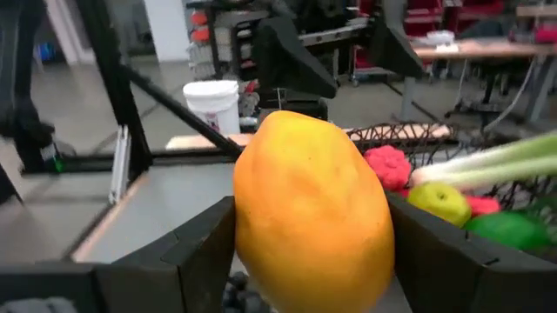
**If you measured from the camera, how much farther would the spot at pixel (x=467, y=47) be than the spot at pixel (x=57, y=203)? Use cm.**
172 cm

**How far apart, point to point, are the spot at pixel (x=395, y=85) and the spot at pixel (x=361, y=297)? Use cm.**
425 cm

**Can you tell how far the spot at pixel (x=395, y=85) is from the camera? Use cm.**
389 cm

